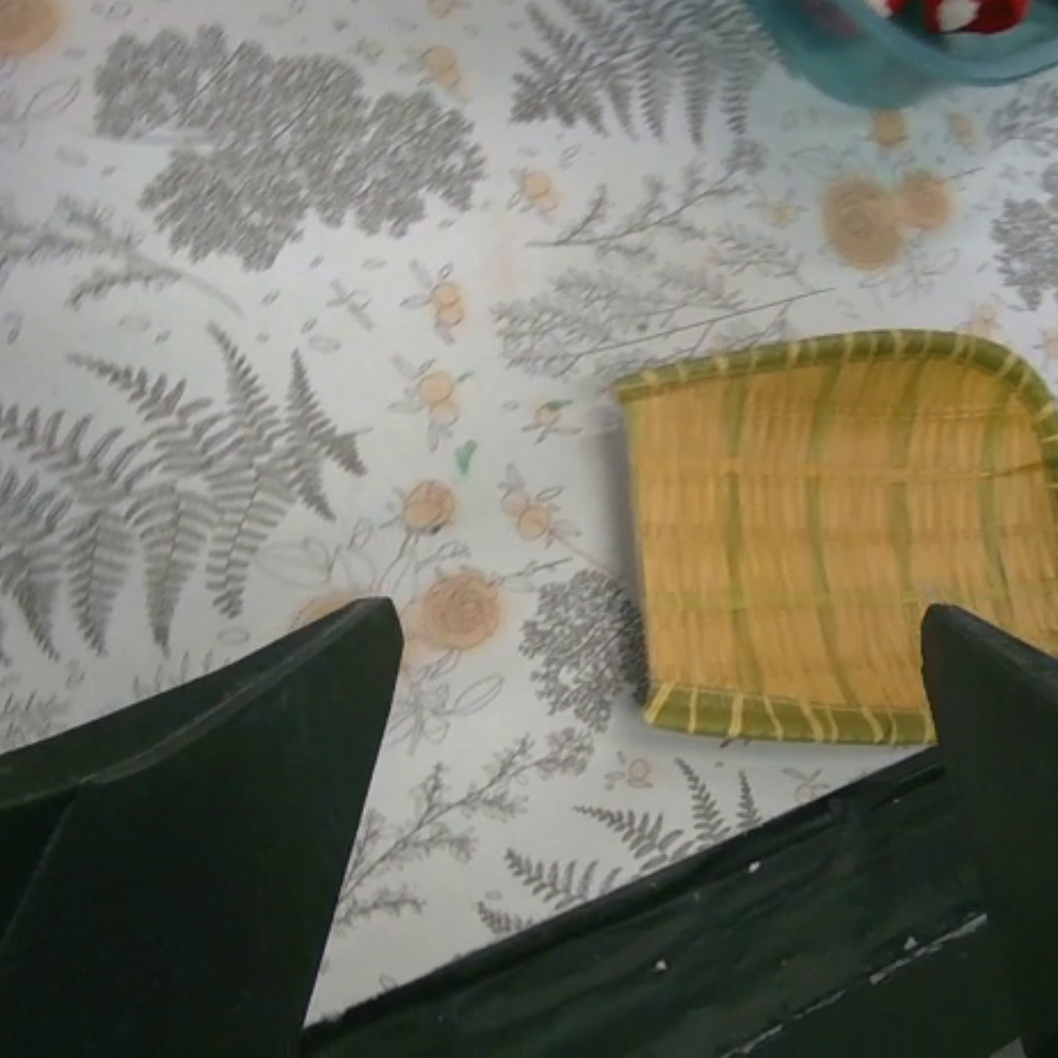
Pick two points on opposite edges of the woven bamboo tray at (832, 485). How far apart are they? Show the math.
True size ≈ 15.9 cm
Opposite edges: (840, 335), (877, 743)
Size in pixels = √((877 - 840)² + (743 - 335)²) = 410 px
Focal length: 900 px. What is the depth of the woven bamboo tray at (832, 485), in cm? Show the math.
Distance from the camera = focal length × true size / size in pixels = 900 × 15.9 / 410 = 34.9 cm
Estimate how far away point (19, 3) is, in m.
0.295
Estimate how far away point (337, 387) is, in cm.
31.7
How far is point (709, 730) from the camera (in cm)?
31.6
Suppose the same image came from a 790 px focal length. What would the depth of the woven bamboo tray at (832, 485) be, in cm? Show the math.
Distance from the camera = focal length × true size / size in pixels = 790 × 15.9 / 410 = 30.6 cm
